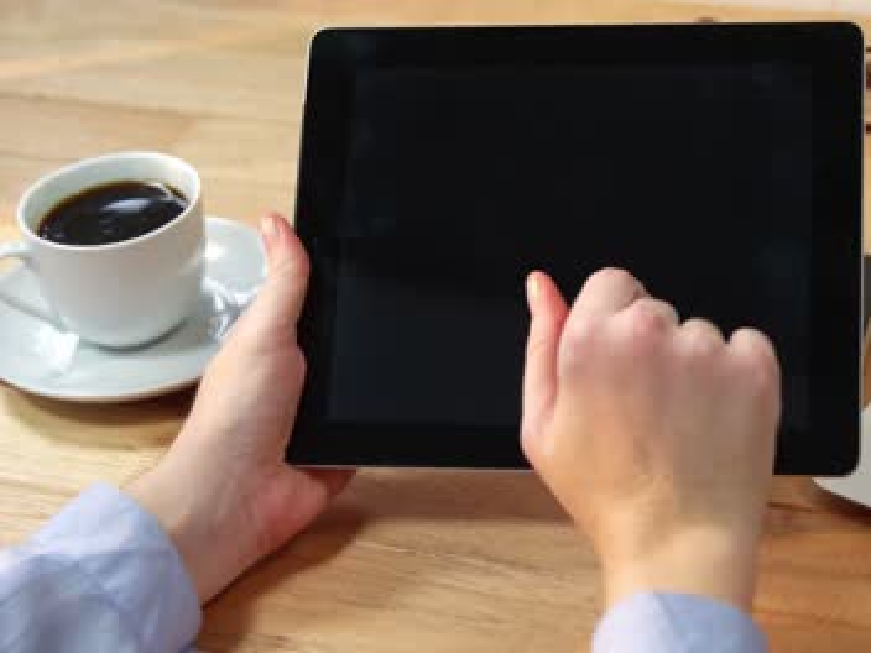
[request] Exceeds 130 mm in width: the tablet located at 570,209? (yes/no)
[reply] Yes
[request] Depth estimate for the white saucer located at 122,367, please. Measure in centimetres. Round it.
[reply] 110 cm
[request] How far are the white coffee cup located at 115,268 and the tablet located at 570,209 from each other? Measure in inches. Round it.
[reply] 9 in
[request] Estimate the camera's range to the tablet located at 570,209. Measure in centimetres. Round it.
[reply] 100 cm
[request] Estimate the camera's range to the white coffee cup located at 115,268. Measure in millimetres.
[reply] 1068 mm
